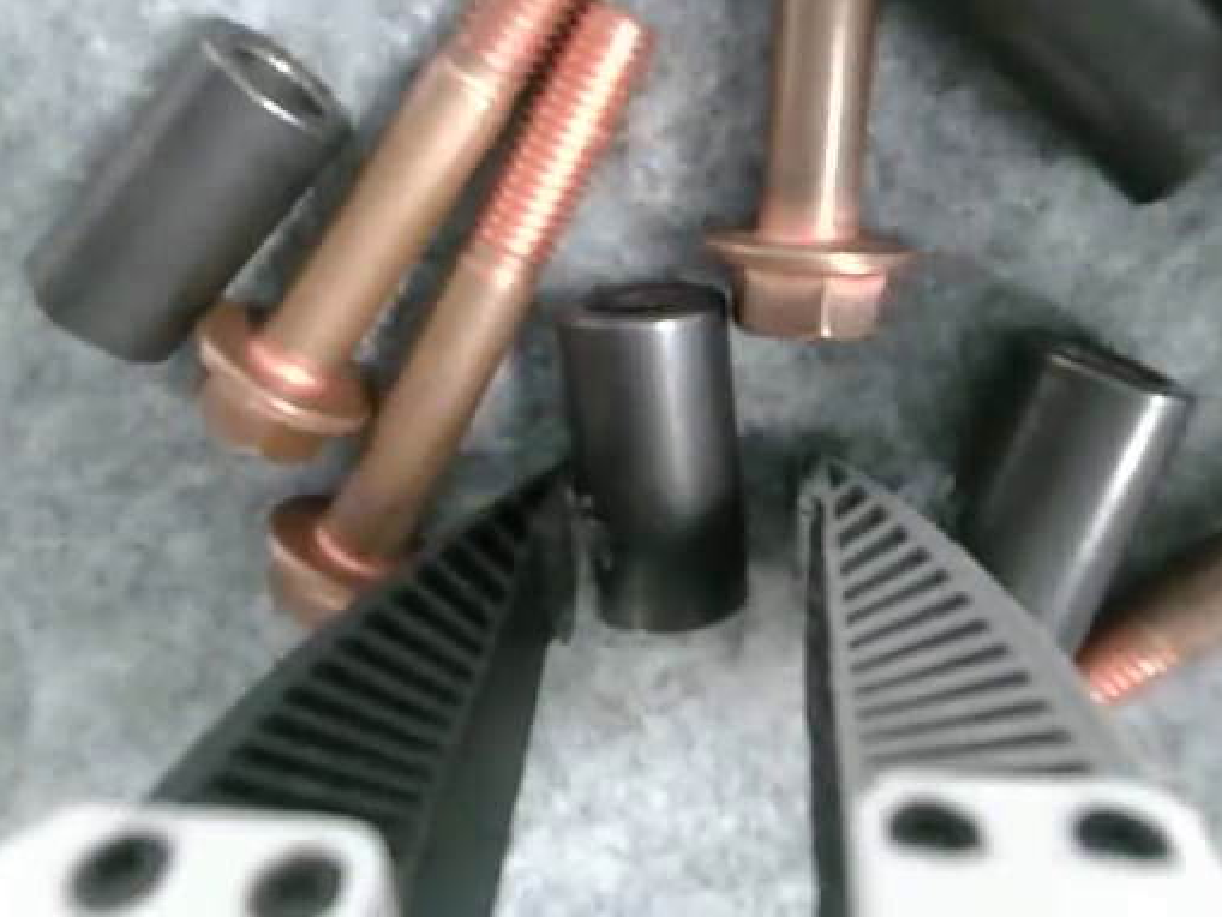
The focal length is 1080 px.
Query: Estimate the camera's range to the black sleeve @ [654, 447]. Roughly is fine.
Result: Close to 12 cm.
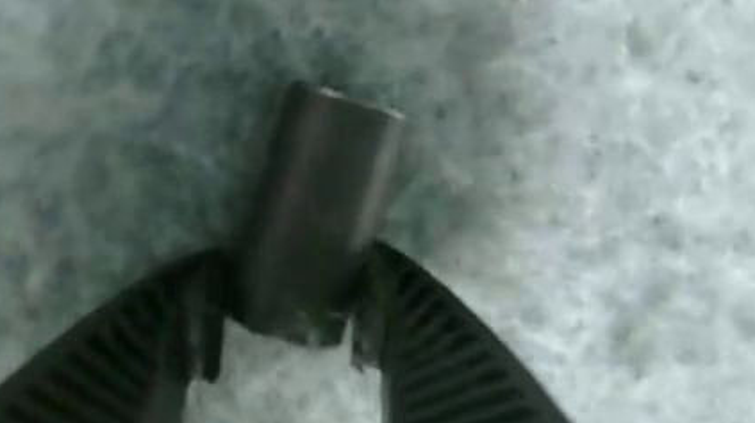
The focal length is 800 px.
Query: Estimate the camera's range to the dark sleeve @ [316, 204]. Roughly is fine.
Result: Close to 10 cm.
